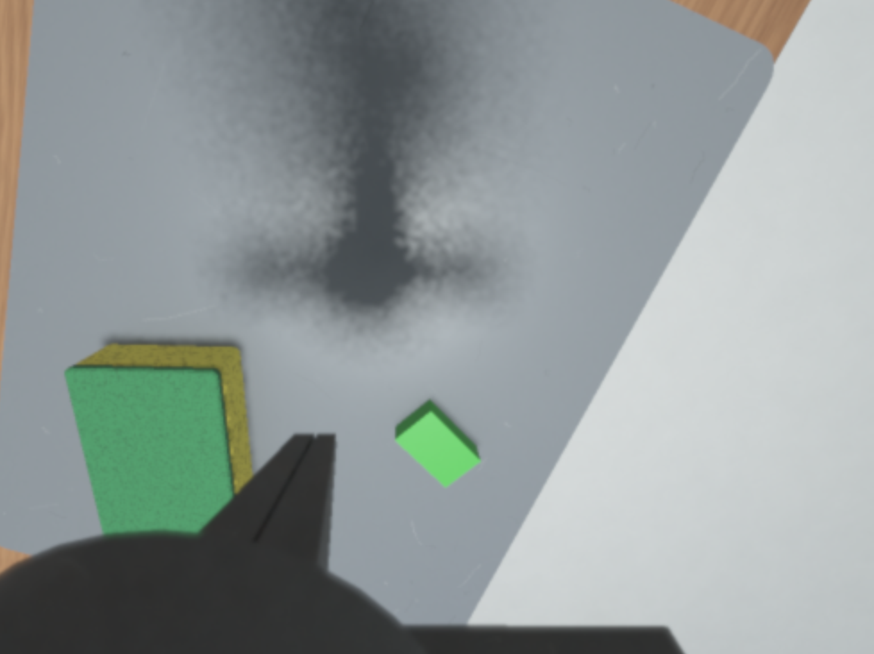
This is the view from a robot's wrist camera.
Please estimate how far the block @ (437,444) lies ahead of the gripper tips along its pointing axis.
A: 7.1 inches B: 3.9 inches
B: 3.9 inches
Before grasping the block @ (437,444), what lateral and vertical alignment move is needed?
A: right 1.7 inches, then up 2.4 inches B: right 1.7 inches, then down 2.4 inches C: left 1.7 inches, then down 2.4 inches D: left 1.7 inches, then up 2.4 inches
B: right 1.7 inches, then down 2.4 inches
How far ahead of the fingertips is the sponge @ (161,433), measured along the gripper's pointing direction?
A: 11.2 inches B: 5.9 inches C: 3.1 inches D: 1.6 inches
C: 3.1 inches
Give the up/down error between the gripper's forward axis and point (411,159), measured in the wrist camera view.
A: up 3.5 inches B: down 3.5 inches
A: up 3.5 inches
